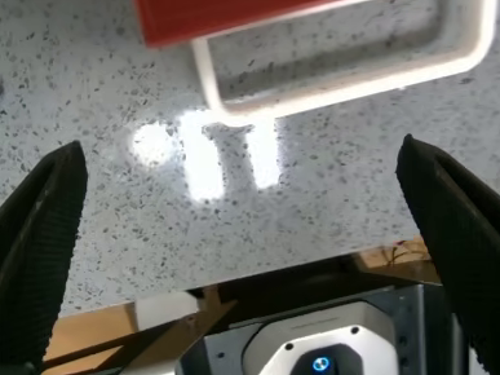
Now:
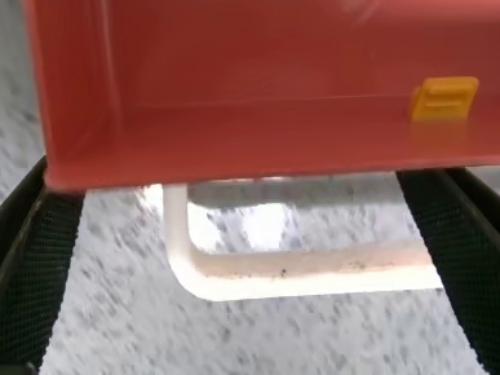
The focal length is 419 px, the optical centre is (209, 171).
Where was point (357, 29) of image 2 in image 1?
out of view
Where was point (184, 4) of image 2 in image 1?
out of view
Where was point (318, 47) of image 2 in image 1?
out of view
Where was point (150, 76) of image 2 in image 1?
out of view
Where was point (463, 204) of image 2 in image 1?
on the gripper
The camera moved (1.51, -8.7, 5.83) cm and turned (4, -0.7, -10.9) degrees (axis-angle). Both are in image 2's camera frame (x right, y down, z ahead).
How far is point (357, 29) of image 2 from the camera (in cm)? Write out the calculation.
Match in image 1: out of view, so can't triangulate
Depth ≈ 14.2 cm
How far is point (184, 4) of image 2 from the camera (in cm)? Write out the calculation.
Match in image 1: out of view, so can't triangulate
Depth ≈ 13.8 cm
